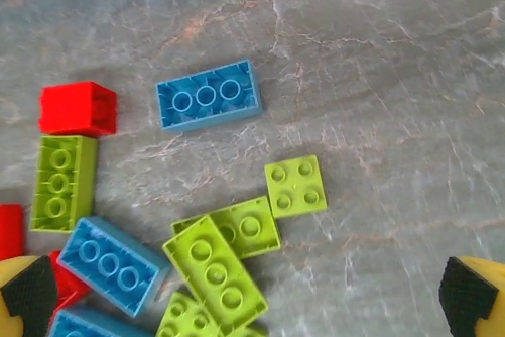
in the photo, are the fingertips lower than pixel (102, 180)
yes
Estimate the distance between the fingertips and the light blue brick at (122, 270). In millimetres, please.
174
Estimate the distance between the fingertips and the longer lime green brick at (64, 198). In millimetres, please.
210
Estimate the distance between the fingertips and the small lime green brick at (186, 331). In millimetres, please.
174
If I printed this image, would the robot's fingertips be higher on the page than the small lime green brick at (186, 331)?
yes
